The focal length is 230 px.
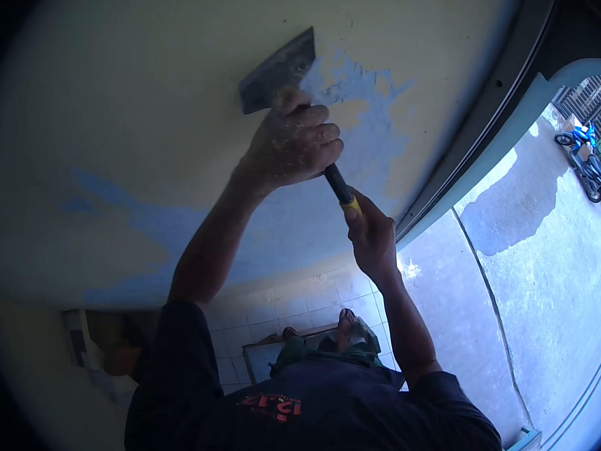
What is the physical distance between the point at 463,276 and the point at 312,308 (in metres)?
1.676

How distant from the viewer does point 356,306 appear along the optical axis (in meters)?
2.086

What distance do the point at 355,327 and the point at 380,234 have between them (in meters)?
1.269

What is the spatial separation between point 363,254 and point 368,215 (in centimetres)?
5.6

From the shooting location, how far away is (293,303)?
2.163 metres

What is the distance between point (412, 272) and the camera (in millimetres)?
2114

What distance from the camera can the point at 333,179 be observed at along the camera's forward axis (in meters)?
0.268

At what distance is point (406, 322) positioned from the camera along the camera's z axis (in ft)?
1.055

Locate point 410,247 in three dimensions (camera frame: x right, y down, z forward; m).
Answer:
(1.162, 0.246, 2.253)

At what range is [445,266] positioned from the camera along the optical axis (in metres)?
2.104

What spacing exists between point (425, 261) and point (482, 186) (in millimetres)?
1619

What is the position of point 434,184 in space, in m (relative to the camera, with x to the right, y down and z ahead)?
(0.384, -0.118, 0.576)

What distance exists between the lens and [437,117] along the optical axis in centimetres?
33.0

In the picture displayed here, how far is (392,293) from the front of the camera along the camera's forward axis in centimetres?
32.2

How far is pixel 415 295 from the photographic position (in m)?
2.054

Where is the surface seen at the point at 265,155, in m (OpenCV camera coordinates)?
(-0.037, -0.073, 0.232)
